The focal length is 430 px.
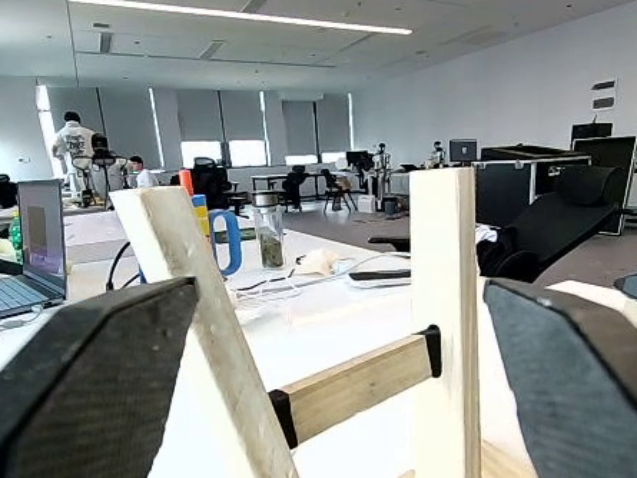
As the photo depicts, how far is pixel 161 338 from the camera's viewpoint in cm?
8.3

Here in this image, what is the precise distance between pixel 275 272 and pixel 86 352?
35.78 inches

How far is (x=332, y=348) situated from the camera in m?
0.555

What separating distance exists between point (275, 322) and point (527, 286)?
0.607m

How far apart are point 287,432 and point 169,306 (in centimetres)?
12.2

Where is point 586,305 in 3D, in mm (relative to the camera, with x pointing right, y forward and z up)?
(43, 68, -11)

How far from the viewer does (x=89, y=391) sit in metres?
0.063

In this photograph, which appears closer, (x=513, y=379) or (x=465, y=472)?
(x=513, y=379)

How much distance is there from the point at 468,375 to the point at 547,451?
179 millimetres

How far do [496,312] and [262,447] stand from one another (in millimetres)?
114

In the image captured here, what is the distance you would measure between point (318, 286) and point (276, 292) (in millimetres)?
81

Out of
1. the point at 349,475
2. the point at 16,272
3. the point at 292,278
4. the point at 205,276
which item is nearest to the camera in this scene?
the point at 205,276

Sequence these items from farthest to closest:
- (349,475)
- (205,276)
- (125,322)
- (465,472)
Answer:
(349,475), (465,472), (205,276), (125,322)

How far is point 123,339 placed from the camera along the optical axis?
2.85 inches

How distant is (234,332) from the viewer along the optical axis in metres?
0.160

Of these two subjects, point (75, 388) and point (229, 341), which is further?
point (229, 341)

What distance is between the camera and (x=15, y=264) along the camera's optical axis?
118.3 cm

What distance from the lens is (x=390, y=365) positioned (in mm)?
221

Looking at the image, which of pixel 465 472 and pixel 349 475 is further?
pixel 349 475

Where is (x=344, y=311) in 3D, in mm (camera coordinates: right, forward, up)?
(42, 693, -118)

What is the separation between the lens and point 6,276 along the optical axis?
3.518 feet

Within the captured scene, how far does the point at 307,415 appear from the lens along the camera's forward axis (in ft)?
0.627

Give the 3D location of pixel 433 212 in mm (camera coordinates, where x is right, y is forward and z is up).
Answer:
(66, 245, 15)
